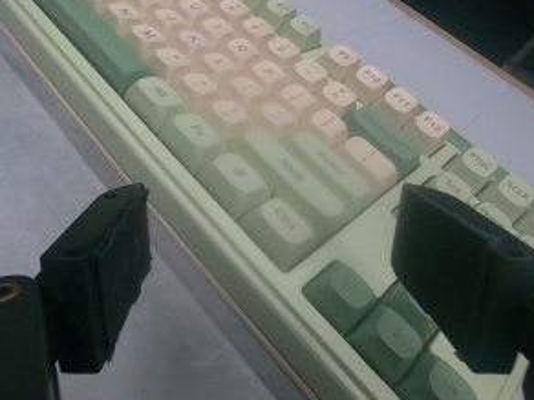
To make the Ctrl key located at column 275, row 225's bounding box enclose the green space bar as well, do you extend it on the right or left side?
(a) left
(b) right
a
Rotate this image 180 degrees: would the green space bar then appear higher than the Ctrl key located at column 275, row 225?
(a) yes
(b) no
b
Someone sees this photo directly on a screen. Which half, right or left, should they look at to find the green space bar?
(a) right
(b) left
b
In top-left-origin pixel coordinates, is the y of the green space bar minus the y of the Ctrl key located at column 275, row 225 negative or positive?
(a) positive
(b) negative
b
